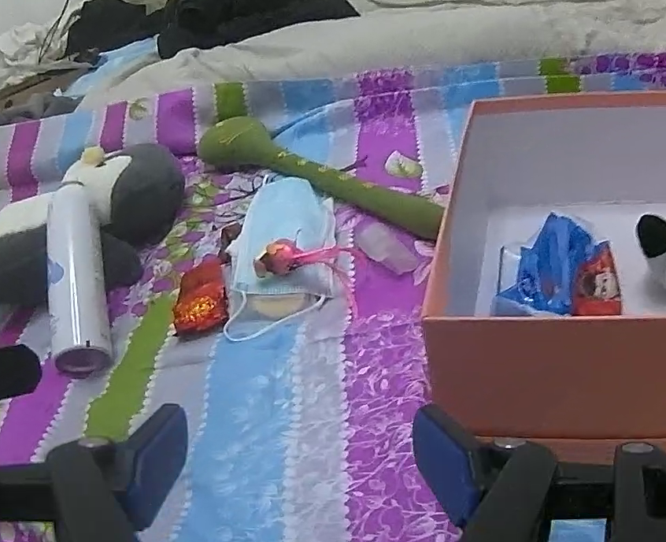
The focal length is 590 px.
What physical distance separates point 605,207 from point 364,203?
24.7 cm

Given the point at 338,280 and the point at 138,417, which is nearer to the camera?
the point at 138,417

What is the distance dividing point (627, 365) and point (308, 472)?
213 millimetres

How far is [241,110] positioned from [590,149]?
52.6cm

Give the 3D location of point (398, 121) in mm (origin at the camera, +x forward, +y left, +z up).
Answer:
(749, -87, 196)

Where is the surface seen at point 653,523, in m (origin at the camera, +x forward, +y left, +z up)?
(0.069, -0.046, -0.035)

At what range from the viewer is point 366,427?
38.7cm

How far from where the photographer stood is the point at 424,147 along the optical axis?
27.01 inches

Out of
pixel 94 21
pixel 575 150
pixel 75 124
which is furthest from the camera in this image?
pixel 94 21

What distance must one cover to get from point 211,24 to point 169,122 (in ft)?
1.371

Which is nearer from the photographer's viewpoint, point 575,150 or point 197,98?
point 575,150

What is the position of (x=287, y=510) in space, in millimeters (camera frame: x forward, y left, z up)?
(347, 27, -151)

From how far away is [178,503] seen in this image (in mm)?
370

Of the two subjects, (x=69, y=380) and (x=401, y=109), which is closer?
(x=69, y=380)

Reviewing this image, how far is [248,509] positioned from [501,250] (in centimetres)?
31.0

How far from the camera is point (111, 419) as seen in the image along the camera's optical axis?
447 mm

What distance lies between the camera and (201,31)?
1.147m

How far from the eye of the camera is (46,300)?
2.024 feet

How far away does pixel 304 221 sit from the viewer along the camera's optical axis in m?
0.576

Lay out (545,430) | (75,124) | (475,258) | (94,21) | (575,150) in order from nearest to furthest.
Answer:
1. (545,430)
2. (475,258)
3. (575,150)
4. (75,124)
5. (94,21)

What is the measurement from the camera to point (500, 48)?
2.477 ft

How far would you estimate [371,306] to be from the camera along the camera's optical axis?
0.502m

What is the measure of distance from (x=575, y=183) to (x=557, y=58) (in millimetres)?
303
